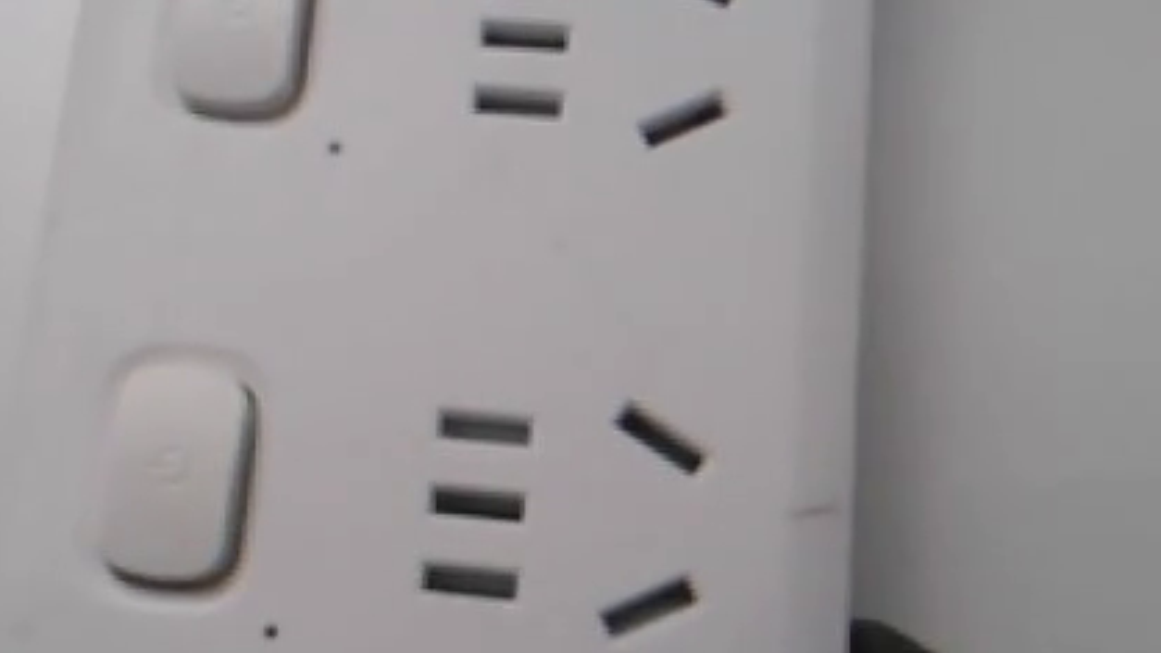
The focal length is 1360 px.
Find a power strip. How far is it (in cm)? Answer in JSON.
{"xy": [420, 590], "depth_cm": 10.8}
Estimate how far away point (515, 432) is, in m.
0.112
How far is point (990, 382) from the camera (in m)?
0.142
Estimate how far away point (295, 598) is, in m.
0.108
